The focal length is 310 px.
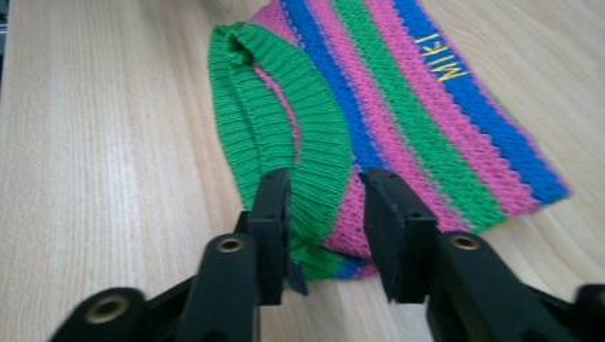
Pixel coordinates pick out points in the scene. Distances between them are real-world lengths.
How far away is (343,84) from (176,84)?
0.092 metres

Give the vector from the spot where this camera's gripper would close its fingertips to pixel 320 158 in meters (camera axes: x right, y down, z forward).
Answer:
(-0.001, -0.011, 0.013)

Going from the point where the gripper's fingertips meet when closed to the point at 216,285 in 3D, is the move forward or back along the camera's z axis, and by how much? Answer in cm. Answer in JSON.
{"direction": "back", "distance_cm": 5.7}

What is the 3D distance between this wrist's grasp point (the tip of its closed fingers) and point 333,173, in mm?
10

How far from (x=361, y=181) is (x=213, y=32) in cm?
13.6

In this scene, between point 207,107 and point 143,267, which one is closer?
point 143,267

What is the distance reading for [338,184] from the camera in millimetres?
117

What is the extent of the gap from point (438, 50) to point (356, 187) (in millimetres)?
103

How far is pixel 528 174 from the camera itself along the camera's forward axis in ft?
0.428

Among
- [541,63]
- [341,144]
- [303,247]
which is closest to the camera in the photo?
[303,247]

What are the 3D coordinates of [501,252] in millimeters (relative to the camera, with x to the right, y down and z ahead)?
(91, 38, 141)

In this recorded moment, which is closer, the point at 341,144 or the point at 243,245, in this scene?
the point at 243,245

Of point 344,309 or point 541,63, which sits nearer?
point 344,309

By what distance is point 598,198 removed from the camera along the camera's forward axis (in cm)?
16.3

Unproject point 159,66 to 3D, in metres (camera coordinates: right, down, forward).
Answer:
(-0.082, -0.060, 0.176)

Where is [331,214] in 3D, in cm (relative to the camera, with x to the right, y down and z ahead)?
(1.0, 1.5, 10.9)

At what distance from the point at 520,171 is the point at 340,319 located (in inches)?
3.86

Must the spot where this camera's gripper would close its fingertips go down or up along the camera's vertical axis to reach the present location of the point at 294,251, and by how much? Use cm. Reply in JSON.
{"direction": "down", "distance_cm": 2.2}

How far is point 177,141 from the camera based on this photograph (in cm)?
15.3

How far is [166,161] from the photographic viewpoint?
14.7 cm

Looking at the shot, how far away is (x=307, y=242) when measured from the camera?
108 millimetres

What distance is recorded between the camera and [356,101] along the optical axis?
0.155 meters

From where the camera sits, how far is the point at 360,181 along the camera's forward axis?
118 mm

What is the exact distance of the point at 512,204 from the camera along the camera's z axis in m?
0.127

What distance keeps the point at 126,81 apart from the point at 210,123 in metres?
0.055

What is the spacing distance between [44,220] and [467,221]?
171 mm

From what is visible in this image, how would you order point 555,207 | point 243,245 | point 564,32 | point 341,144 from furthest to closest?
1. point 564,32
2. point 555,207
3. point 341,144
4. point 243,245
